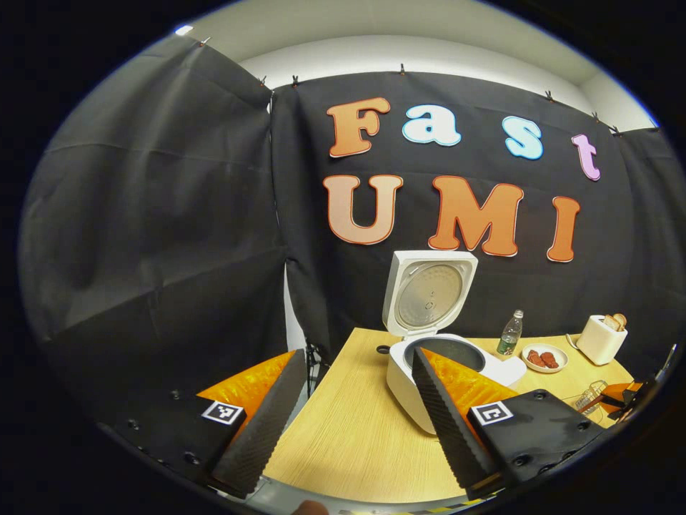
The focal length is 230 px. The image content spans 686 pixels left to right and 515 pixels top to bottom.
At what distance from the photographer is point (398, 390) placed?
44.9 centimetres

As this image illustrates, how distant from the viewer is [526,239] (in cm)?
66.3

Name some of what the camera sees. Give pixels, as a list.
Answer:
- white rice cooker [410,383]

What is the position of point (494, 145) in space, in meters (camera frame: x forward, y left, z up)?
(0.648, -0.587, 0.506)

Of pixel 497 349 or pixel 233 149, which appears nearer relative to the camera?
pixel 497 349

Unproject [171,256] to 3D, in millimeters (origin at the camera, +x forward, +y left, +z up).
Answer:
(493, 465, 5)

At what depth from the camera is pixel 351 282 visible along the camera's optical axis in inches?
40.01

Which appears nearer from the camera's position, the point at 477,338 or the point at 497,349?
the point at 497,349

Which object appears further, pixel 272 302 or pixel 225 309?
pixel 272 302

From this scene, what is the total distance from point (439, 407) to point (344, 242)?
911mm

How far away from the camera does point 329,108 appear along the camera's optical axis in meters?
0.850

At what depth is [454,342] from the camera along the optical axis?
20.57 inches

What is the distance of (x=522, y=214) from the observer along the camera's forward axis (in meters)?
0.655

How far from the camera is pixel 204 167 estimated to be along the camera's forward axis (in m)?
0.588

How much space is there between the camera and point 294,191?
99.8 cm

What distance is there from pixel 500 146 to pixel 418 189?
42.3 centimetres

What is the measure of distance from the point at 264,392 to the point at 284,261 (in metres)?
1.017

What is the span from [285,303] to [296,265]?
9.21 inches
